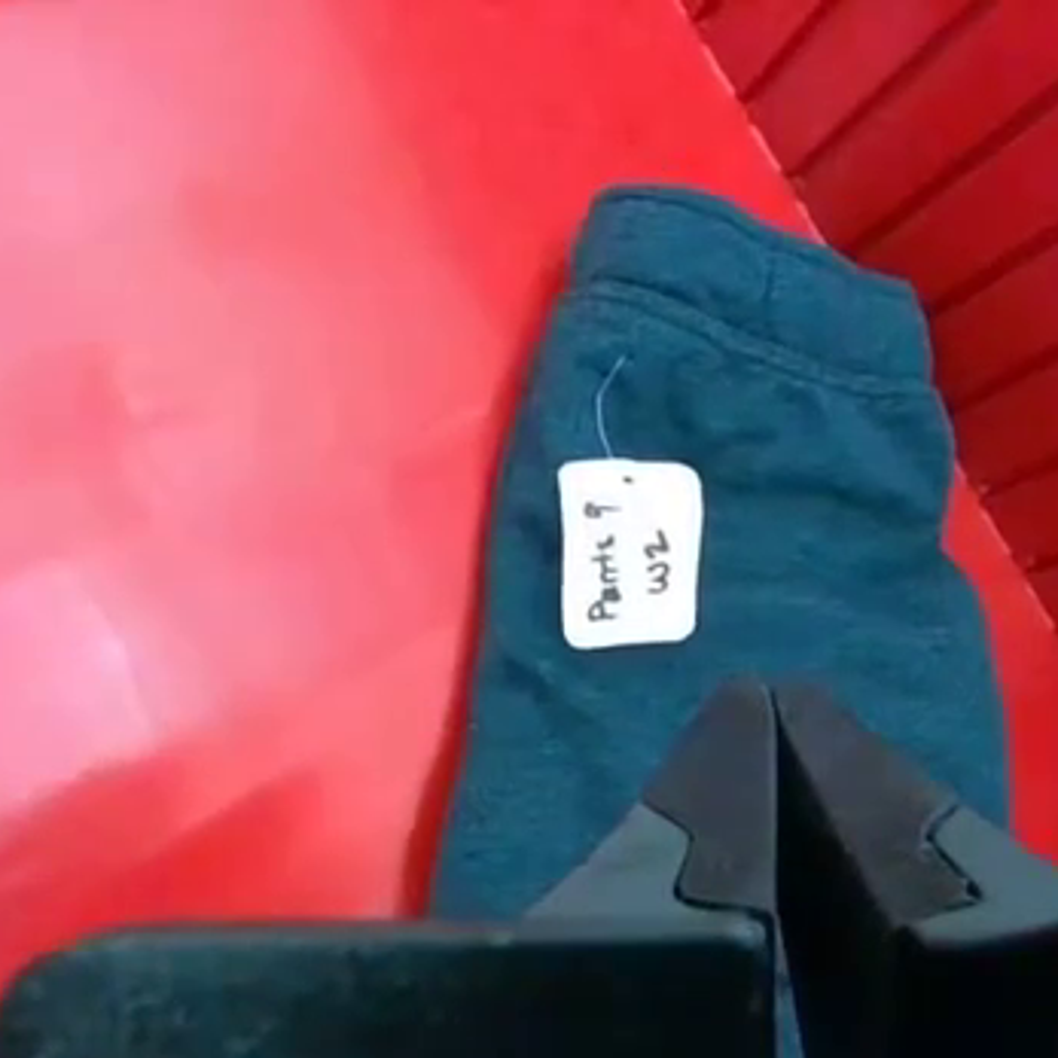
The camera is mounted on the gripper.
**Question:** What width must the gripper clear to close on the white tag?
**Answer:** ~1.4 inches.

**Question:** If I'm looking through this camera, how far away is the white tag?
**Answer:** ~10.0 inches.

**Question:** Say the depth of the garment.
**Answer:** ~10.8 inches.

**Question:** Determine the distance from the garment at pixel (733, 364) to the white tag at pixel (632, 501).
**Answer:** ~2.0 inches.

